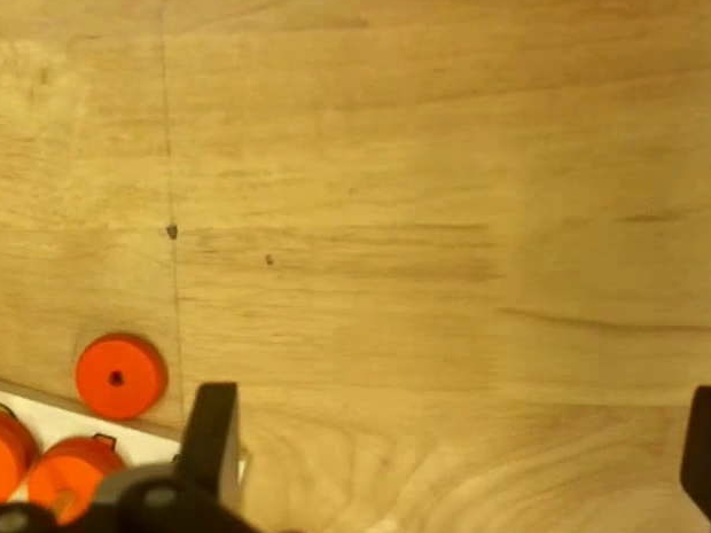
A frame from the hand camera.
Question: distance from camera to the spot at pixel column 485, row 147?
Answer: 34.0 centimetres.

Question: what is distance of the spot at pixel column 247, row 25 to the camera
Answer: 33.3 centimetres.

Question: What distance is the spot at pixel column 561, row 117 from the camera at?
Answer: 33.7 centimetres.

Question: dist the spot at pixel column 290, row 180 to the spot at pixel column 247, row 25?
Answer: 6.3 centimetres.

Question: Would you say the spot at pixel column 290, row 180 lies more than 20 centimetres from where the camera is?
Answer: Yes.

Question: Is the spot at pixel column 407, row 281 less than 20 centimetres away from where the picture was taken?
Answer: No.

